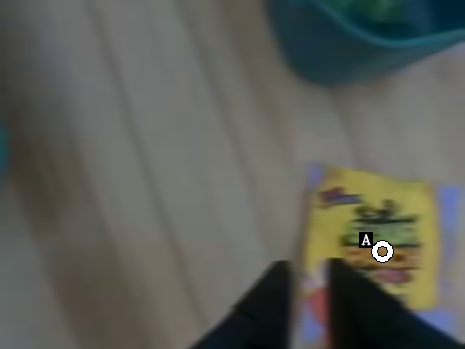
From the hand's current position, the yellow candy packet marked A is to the right.
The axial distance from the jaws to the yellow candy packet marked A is 2.6 inches.
